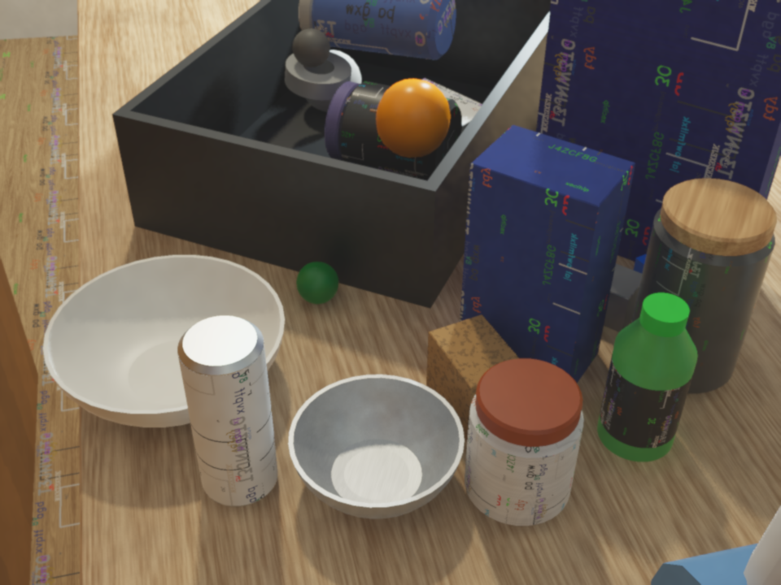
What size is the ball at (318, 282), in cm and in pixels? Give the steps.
Actual span ≈ 3.5 cm
Edges: (296, 282), (338, 282)
Span in pixels = 338 - 296 = 42 px
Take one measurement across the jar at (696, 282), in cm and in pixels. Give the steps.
Actual span ≈ 8.2 cm
Edges: (644, 265), (756, 302)
Span in pixels = √((756 - 644)² + (302 - 265)²) = 118 px
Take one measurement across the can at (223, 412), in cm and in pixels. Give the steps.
Actual span ≈ 5.1 cm
Edges: (189, 418), (270, 404)
Span in pixels = √((270 - 189)² + (418 - 404)²) = 82 px
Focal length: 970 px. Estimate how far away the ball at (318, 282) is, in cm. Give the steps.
Distance = focal length · actual span / span in pixels = 970 · 3.5 / 42 = 80.8 cm
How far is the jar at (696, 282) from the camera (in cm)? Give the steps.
Distance = focal length · actual span / span in pixels = 970 · 8.2 / 118 = 67.4 cm
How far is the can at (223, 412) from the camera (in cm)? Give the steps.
Distance = focal length · actual span / span in pixels = 970 · 5.1 / 82 = 60.3 cm
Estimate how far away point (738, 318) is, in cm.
69.7
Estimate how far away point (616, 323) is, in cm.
79.8
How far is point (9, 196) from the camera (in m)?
2.48
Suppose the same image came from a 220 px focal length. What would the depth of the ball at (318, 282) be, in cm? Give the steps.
Distance = focal length · actual span / span in pixels = 220 · 3.5 / 42 = 18.3 cm
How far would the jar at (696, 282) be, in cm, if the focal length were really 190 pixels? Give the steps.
Distance = focal length · actual span / span in pixels = 190 · 8.2 / 118 = 13.2 cm
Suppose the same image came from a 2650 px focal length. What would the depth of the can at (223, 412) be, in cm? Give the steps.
Distance = focal length · actual span / span in pixels = 2650 · 5.1 / 82 = 164.8 cm
